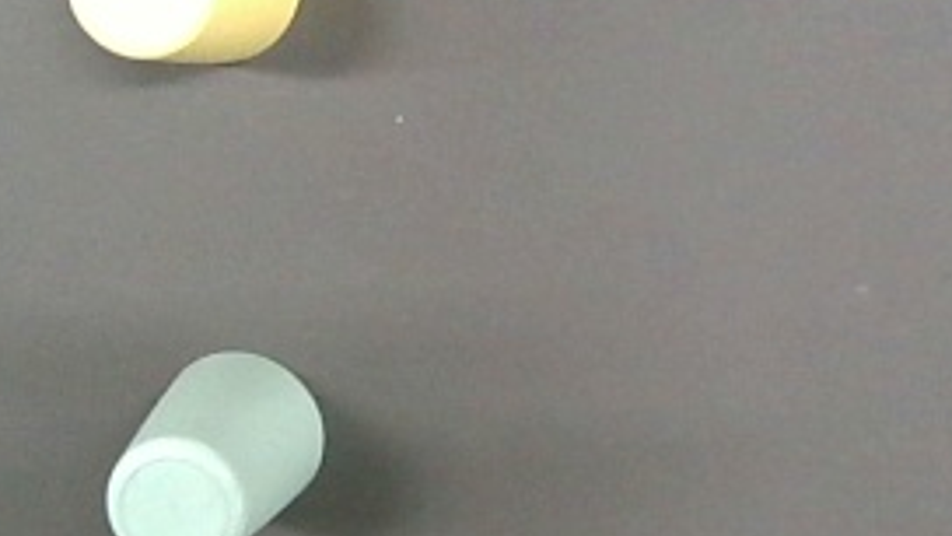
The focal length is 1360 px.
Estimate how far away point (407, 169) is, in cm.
59.7
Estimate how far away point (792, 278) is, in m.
0.598
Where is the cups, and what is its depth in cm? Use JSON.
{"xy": [222, 464], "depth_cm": 53.0}
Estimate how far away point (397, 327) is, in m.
0.607
